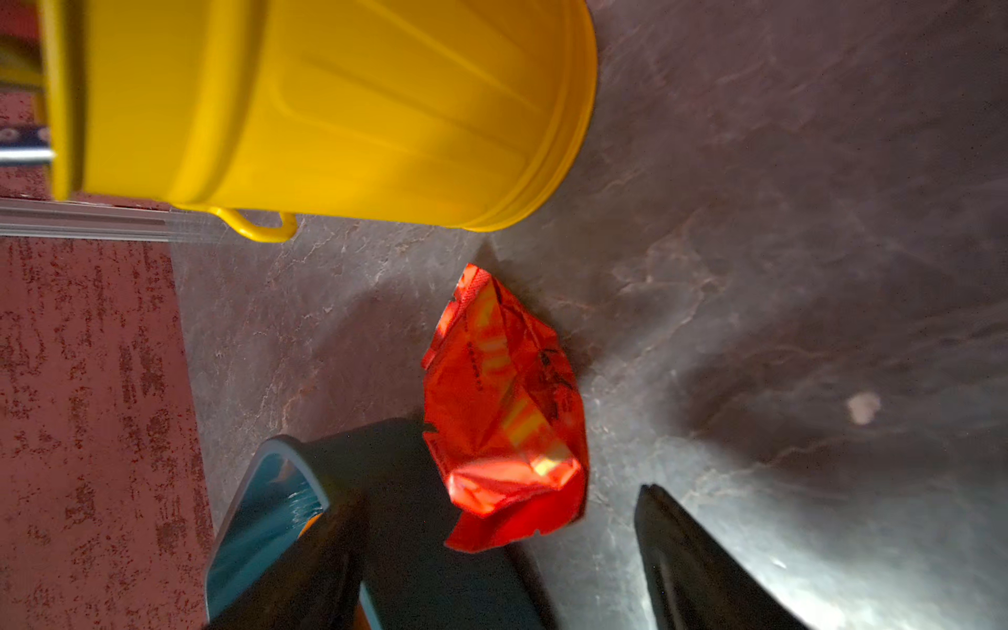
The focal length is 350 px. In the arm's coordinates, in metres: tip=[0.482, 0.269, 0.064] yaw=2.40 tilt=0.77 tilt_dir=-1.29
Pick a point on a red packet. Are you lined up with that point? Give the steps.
Red packet: at (502, 399)
Where the gripper would land if lowered straight down: (511, 501)
Offset right in the image ≈ -0.010 m
Offset up in the image ≈ 0.024 m
Image right, in the arm's axes = (cos(yaw), sin(yaw)) = (cos(2.40), sin(2.40)) = (-0.737, 0.675)
Image up, in the arm's axes = (-sin(yaw), cos(yaw)) = (-0.675, -0.737)
Move = offset right * image right + offset up * image up = -0.010 * (-0.737, 0.675) + 0.024 * (-0.675, -0.737) = (-0.009, -0.024) m
Goal = tip + move = (0.482, 0.269) + (-0.009, -0.024) = (0.473, 0.245) m
Distance to move = sqrt((-0.009)^2 + (-0.024)^2) = 0.026 m
Lined up (within 0.02 m)? 0.026 >= 0.02, so no
